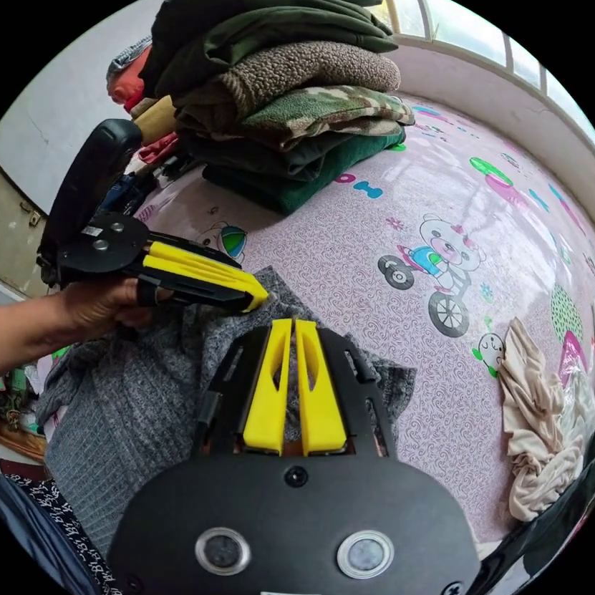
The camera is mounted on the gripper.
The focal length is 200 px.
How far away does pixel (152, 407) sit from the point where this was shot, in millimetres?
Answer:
It's 201 mm away.
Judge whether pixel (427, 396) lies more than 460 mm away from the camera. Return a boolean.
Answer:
False
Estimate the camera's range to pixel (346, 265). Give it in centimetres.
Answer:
It's roughly 27.6 cm from the lens.
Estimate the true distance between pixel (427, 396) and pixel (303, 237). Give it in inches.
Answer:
My estimate is 10.8 in.
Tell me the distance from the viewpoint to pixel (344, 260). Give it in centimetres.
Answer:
Depth: 28.0 cm.
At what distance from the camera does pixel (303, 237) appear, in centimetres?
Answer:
About 30.9 cm.
